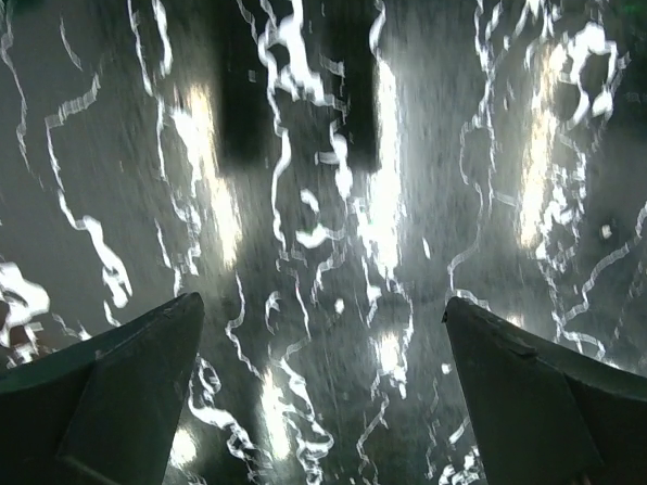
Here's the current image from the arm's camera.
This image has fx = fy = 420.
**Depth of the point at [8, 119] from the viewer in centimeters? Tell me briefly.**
The depth is 18.5 centimeters.

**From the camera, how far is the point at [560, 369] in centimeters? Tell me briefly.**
8.3 centimeters or so.

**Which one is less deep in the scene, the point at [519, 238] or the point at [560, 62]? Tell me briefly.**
That's the point at [560, 62].

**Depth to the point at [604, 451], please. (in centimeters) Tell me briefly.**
6.6 centimeters.

